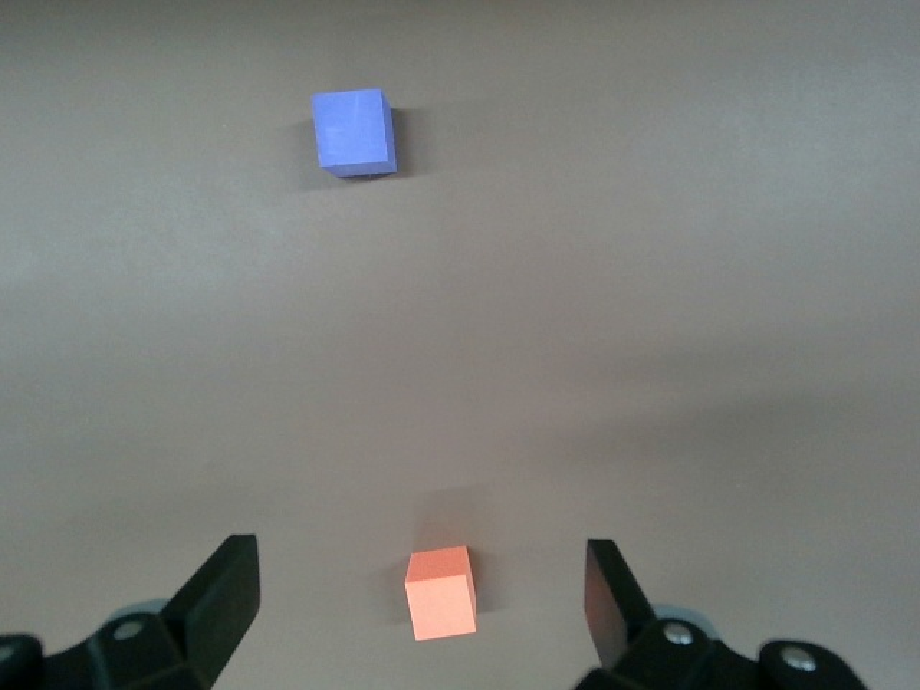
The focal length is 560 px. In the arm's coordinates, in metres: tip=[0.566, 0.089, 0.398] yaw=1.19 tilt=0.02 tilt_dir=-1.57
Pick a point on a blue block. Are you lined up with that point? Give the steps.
Blue block: at (355, 147)
Where the gripper would land: (455, 358)
Gap right in the image ≈ -0.080 m
Gap up in the image ≈ 0.193 m
Image right, in the arm's axes = (cos(yaw), sin(yaw)) = (cos(1.19), sin(1.19)) = (0.372, 0.928)
Image up, in the arm's axes = (-sin(yaw), cos(yaw)) = (-0.928, 0.372)
Move = gap right × image right + gap up × image up = -0.080 × (0.372, 0.928) + 0.193 × (-0.928, 0.372) = (-0.209, -0.002) m
Goal = tip + move = (0.566, 0.089) + (-0.209, -0.002) = (0.357, 0.087) m
Length of the move = √((-0.209)² + (-0.002)²) = 0.209 m
Lined up (within 0.02 m)? 0.209 ≥ 0.02, so no
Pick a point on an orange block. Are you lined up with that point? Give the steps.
Orange block: at (439, 578)
Where the gripper would land: (455, 358)
Gap right in the image ≈ -0.018 m
Gap up in the image ≈ -0.210 m
Image right, in the arm's axes = (cos(yaw), sin(yaw)) = (cos(1.19), sin(1.19)) = (0.372, 0.928)
Image up, in the arm's axes = (-sin(yaw), cos(yaw)) = (-0.928, 0.372)
Move = gap right × image right + gap up × image up = -0.018 × (0.372, 0.928) + (-0.210) × (-0.928, 0.372) = (0.188, -0.095) m
Goal = tip + move = (0.566, 0.089) + (0.188, -0.095) = (0.754, -0.006) m
Length of the move = √(0.188² + (-0.095)²) = 0.211 m
Lined up (within 0.02 m)? 0.211 ≥ 0.02, so no
